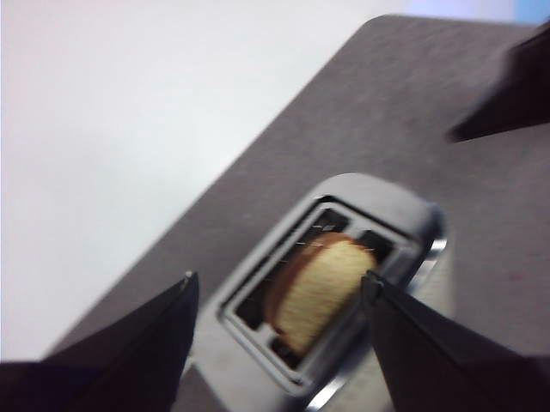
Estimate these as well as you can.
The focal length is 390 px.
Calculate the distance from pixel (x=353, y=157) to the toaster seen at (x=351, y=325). roughly 40.5 cm
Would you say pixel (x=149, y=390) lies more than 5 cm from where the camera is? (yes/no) Yes
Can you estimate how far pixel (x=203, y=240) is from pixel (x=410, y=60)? Approximately 53.7 cm.
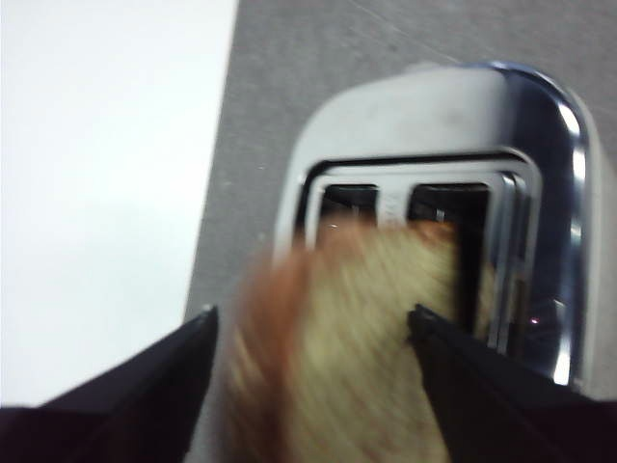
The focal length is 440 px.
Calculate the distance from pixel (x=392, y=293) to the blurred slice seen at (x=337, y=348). roughly 3.0 cm
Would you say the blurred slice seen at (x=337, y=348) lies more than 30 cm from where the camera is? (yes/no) No
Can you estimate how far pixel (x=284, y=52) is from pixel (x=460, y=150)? Approximately 43.6 cm.
